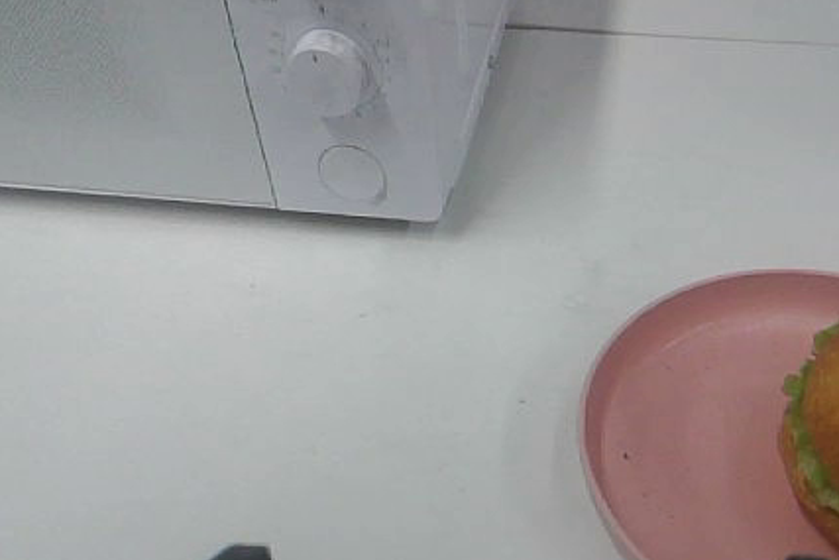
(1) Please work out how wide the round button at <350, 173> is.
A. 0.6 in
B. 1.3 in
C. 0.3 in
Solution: B. 1.3 in
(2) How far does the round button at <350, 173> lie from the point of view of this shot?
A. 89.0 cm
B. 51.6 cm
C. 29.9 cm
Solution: B. 51.6 cm
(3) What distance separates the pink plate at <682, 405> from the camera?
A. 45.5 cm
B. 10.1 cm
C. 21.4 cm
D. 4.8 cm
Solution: A. 45.5 cm
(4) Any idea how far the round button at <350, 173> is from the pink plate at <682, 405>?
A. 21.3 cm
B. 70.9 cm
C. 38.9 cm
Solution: A. 21.3 cm
